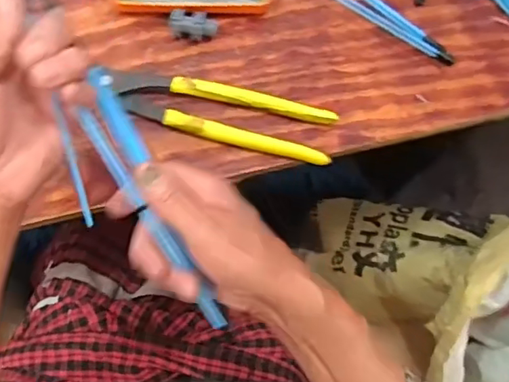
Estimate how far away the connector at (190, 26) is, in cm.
46.6
